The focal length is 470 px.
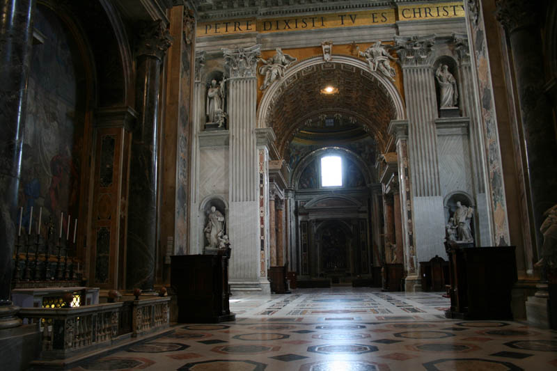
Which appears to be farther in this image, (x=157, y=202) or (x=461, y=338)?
(x=157, y=202)

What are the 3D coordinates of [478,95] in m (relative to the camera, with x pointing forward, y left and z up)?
(9.35, -4.03, 1.82)

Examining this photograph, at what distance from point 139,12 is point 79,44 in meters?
1.18

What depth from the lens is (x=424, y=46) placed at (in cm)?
1728

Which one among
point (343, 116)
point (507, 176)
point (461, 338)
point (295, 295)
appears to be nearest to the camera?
point (461, 338)

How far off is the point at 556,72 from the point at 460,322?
4183 mm

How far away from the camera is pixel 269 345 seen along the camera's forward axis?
5.25m

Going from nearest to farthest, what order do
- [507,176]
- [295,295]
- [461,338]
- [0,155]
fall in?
[0,155] → [461,338] → [507,176] → [295,295]

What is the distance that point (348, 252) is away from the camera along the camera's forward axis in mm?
30719

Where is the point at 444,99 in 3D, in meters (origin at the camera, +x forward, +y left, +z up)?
(17.20, -6.14, 3.19)

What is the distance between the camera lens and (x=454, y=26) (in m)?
17.4

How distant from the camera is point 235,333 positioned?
634cm

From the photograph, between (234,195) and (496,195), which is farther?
(234,195)

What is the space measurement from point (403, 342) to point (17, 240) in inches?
199

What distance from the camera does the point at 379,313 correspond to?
29.3 feet

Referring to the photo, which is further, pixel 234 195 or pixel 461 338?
pixel 234 195

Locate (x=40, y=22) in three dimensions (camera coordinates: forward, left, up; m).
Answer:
(7.09, 3.63, 2.49)

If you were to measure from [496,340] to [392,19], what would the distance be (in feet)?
50.0

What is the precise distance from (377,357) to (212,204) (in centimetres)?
1366

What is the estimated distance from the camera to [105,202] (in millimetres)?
7660

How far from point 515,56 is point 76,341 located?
25.3 feet

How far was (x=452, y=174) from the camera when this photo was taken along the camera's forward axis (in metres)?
16.5

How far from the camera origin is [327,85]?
66.3ft
